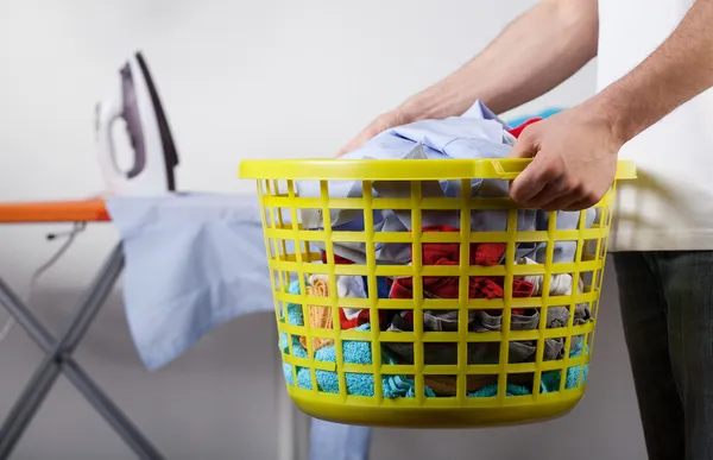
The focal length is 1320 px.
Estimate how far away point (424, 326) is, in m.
1.506
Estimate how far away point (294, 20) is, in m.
3.438
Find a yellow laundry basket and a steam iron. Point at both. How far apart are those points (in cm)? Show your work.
Yellow laundry basket: at (372, 345), depth ≈ 151.3 cm
Steam iron: at (139, 133), depth ≈ 296.2 cm
Gap in the image plane ≈ 61.5 cm
Depth gap = 296.2 - 151.3 = 144.9 cm
Total distance = sqrt(gap in the image plane^2 + depth gap^2) = sqrt(61.5^2 + 144.9^2) = 157.4 cm
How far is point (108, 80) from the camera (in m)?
3.491
